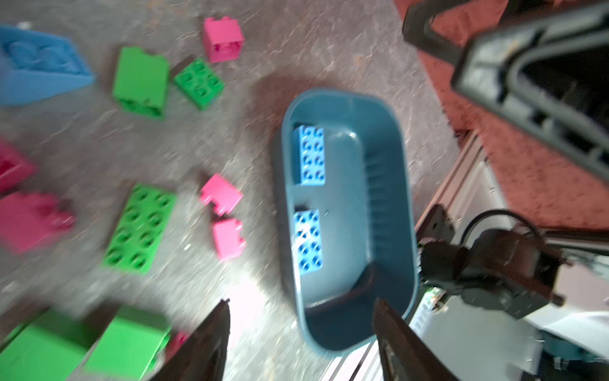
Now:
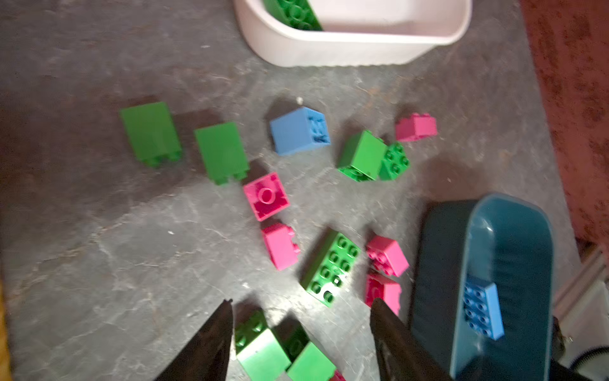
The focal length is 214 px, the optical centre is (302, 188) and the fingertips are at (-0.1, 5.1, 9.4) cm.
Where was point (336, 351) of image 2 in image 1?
[190, 317]
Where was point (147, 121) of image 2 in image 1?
out of view
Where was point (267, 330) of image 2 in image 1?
[24, 332]
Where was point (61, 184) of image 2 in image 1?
out of view
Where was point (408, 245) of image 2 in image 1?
[260, 177]
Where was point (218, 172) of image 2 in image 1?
out of view
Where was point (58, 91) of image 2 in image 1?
out of view
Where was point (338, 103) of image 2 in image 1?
[99, 25]
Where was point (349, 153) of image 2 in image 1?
[112, 81]
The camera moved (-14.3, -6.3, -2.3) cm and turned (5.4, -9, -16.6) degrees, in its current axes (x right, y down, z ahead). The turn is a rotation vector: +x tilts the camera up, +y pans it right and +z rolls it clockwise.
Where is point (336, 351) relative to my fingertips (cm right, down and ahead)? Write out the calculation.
Match in image 1: (190, 317)
Lens distortion: small
With the camera's turn undone = (190, 317) rotated by (-5.4, 9, 16.6) degrees = (192, 301)
Shift in x = 192 - 336 = -144 px
Pixels from centre = 192 - 302 = -110 px
Depth = (focal length * move right - pixels from centre * move ahead) / shift = (214 * (-14.3) - (-110) * (-2.3)) / (-144) = (-3060.2 - 253) / (-144) = -3313.2 / (-144) = 23.0 cm
Right of the camera ≈ 3.7 cm
Down from the camera ≈ 16.3 cm
From the fingertips = (right, down, depth) - fingertips = (3.7, 16.3, 23.0) - (-0.1, 5.1, 9.4) = (3.8, 11.2, 13.6) cm
Between the fingers? no
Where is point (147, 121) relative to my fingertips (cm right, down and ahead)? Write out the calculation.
Match in image 1: out of view, so can't triangulate
Estimated depth ≈ 16.9 cm
Right of the camera ≈ -12.2 cm
Down from the camera ≈ -5.0 cm
From the fingertips = (right, down, depth) - fingertips = (-12.2, -5.0, 16.9) - (-0.1, 5.1, 9.4) = (-12.1, -10.1, 7.5) cm
Between the fingers? no
